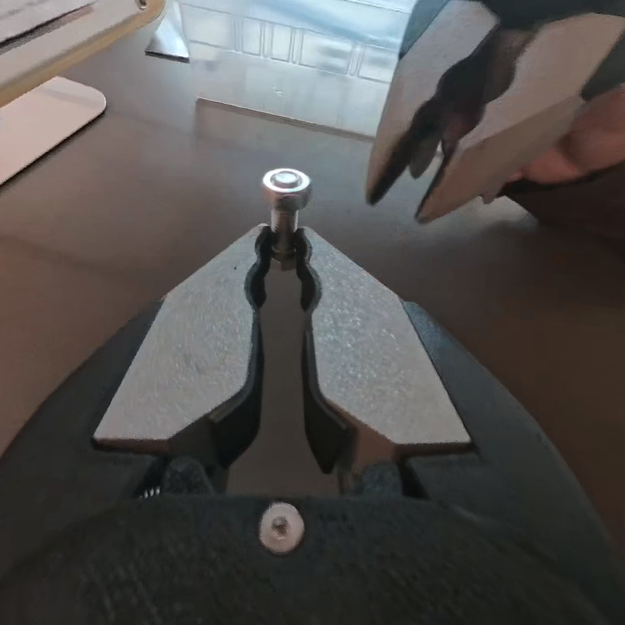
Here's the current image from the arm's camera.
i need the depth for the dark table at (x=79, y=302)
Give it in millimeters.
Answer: 198
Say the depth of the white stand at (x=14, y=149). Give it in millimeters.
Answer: 241
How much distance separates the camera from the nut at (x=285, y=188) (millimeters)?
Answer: 123
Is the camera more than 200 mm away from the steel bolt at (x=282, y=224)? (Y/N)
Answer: N
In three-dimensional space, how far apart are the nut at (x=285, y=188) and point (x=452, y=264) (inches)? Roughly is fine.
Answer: 7
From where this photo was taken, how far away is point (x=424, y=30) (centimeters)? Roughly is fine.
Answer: 15
